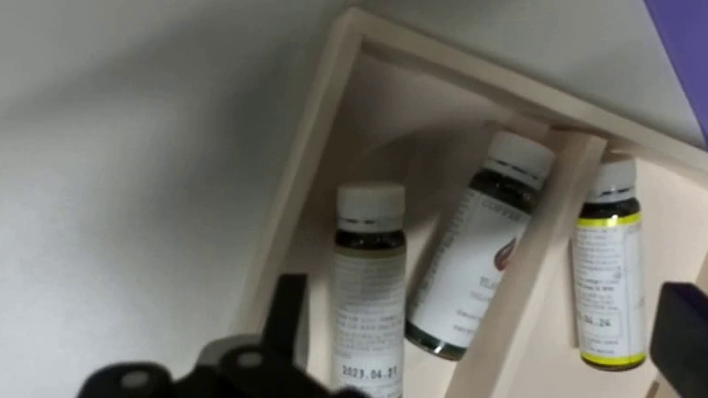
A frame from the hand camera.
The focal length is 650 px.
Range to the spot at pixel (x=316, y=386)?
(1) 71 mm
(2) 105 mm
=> 2
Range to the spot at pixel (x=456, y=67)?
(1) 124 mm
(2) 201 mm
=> 2
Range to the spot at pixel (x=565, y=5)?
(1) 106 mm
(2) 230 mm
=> 2
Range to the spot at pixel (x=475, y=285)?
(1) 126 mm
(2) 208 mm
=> 2
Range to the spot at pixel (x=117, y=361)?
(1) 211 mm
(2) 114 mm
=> 1
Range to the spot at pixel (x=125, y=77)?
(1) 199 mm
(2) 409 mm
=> 1
